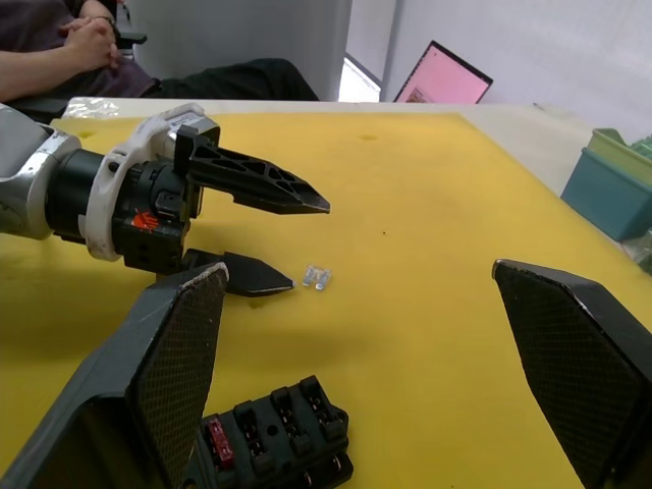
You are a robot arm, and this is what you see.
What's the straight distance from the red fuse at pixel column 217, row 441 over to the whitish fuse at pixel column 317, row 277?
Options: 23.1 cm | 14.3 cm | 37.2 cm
14.3 cm

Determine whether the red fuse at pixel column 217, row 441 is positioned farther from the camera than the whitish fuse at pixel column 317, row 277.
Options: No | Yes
No

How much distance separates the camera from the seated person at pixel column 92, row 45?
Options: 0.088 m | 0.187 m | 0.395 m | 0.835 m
0.835 m

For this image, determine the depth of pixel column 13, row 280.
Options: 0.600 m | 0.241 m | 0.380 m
0.241 m

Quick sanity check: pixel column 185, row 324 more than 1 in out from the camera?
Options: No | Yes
Yes

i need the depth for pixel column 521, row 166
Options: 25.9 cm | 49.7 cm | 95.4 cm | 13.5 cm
49.7 cm

